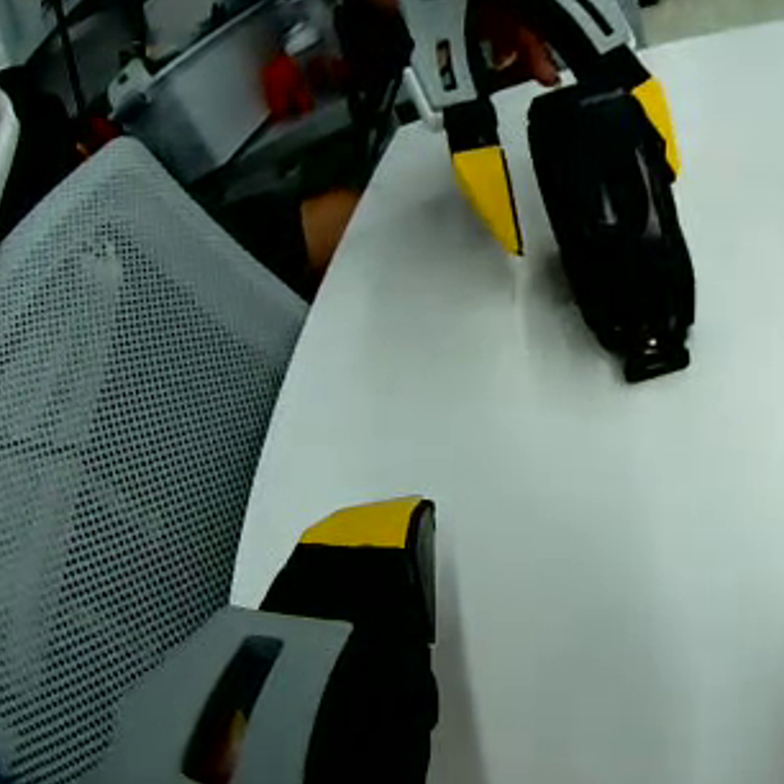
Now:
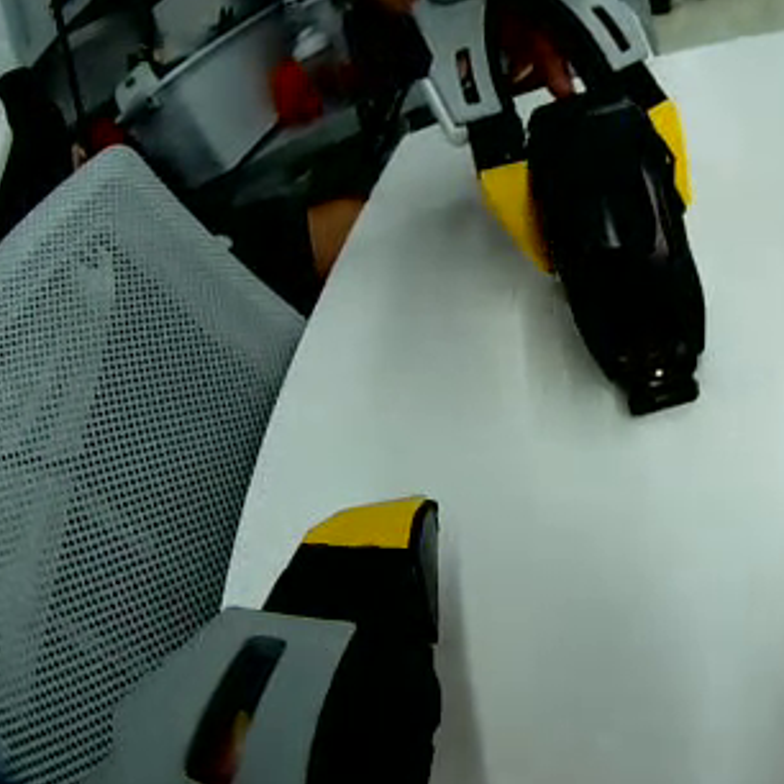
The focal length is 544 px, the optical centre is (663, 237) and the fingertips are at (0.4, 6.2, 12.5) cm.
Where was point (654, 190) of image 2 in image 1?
[647, 171]
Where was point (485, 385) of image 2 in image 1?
[482, 378]
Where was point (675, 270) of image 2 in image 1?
[666, 247]
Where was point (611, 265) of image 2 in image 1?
[606, 247]
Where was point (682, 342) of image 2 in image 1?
[674, 316]
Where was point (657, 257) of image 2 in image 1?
[649, 236]
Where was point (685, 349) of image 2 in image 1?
[676, 322]
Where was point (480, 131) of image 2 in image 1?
[455, 116]
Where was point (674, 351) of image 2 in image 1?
[666, 324]
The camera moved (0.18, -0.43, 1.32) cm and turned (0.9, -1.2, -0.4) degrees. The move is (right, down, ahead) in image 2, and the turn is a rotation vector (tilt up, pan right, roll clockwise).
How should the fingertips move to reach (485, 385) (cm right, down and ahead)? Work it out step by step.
In image 1: (482, 378)
Lens distortion: too large to triangulate
Estimated depth ≈ 19.6 cm
Right of the camera ≈ -6.9 cm
Down from the camera ≈ 5.7 cm
Offset = (right, down, depth) - fingertips = (-6.9, 5.7, 19.6) - (0.4, 6.2, 12.5) = (-7.3, -0.5, 7.1) cm
If I closed now, would that point be between the fingertips? no
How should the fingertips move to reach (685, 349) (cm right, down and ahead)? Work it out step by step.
In image 1: (676, 322)
Lens distortion: too large to triangulate
Estimated depth ≈ 17.3 cm
Right of the camera = (x - centre x) * depth / focal length = (685 - 663) * 17.3 / 544 = 0.7 cm
Down from the camera = (y - centre y) * depth / focal length = (349 - 237) * 17.3 / 544 = 3.6 cm
Offset = (right, down, depth) - fingertips = (0.7, 3.6, 17.3) - (0.4, 6.2, 12.5) = (0.3, -2.6, 4.8) cm
If I closed now, would that point be between the fingertips? no
